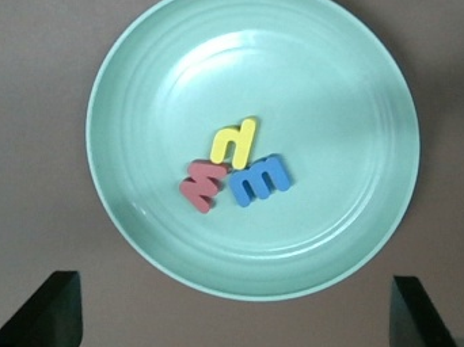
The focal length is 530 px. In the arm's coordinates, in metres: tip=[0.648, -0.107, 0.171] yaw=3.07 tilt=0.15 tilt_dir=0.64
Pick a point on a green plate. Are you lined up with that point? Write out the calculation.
Green plate: at (144, 57)
Where the gripper would land: (284, 151)
Gap right in the image ≈ -0.084 m
Gap up in the image ≈ 0.061 m
Image right, in the arm's axes = (cos(yaw), sin(yaw)) = (cos(3.07), sin(3.07)) = (-0.997, 0.072)
Image up, in the arm's axes = (-sin(yaw), cos(yaw)) = (-0.072, -0.997)
Move = gap right × image right + gap up × image up = -0.084 × (-0.997, 0.072) + 0.061 × (-0.072, -0.997) = (0.079, -0.067) m
New position = tip + move = (0.648, -0.107) + (0.079, -0.067) = (0.727, -0.174) m
Distance to move = √(0.079² + (-0.067)²) = 0.104 m
Lined up (within 0.02 m)? 0.104 ≥ 0.02, so no
